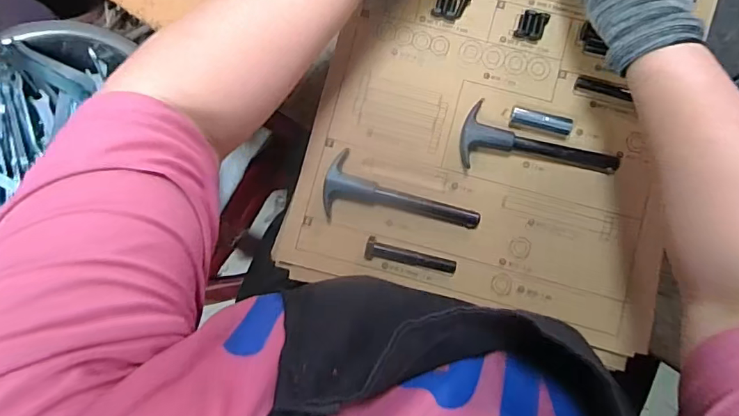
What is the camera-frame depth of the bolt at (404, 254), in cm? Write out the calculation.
Edge pixels: (365, 247), (454, 273)
Actual size parallel to the image plane ≈ 7.6 cm
Apparent size = sqrt((454 - 365)^2 + (273 - 247)^2) = 93 px
Focal length ≈ 480 px
Distance from the camera = focal length * actual size / apparent size = 480 * 7.6 / 93 = 39.2 cm
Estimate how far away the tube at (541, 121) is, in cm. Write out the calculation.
Edge pixels: (510, 116), (573, 127)
Actual size parallel to the image plane ≈ 5.4 cm
Apparent size = sqrt((573 - 510)^2 + (127 - 116)^2) = 64 px
Distance from the camera = focal length * actual size / apparent size = 480 * 5.4 / 64 = 40.5 cm
